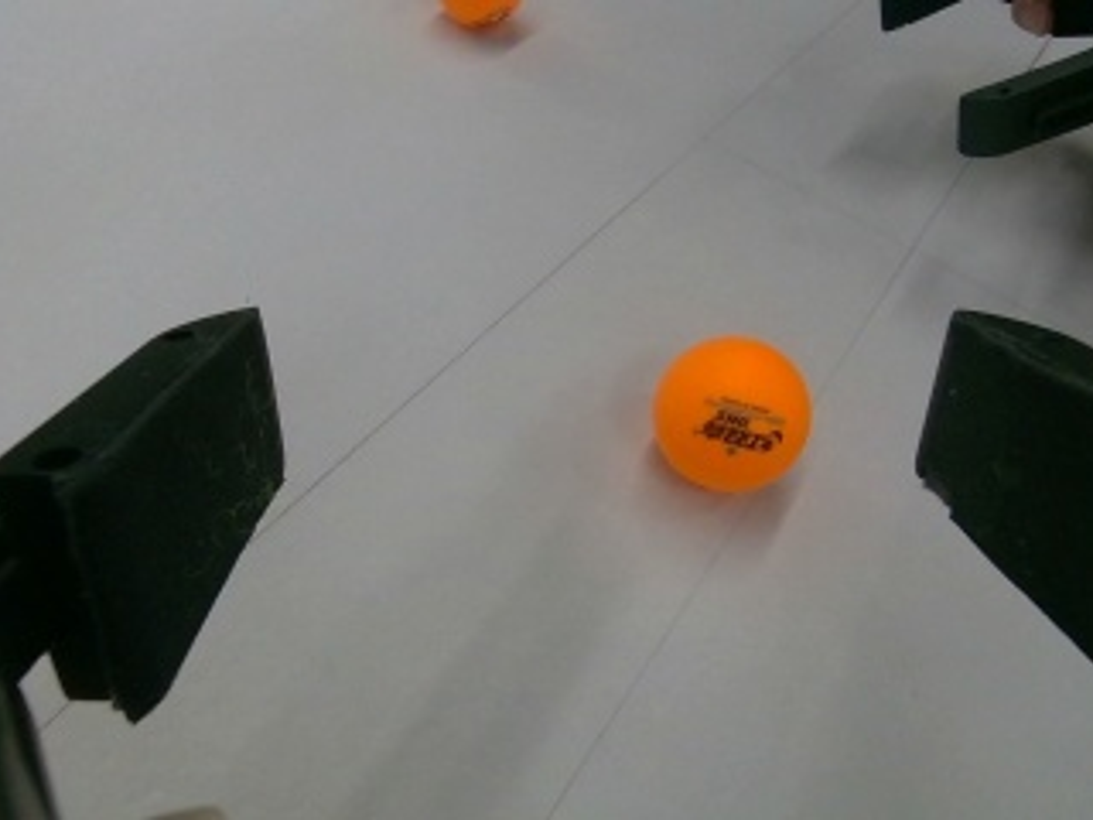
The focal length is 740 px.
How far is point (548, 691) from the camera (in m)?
0.167
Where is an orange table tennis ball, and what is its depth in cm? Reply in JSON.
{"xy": [732, 398], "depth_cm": 17.6}
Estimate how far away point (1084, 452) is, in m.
0.072
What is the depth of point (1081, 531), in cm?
7.3
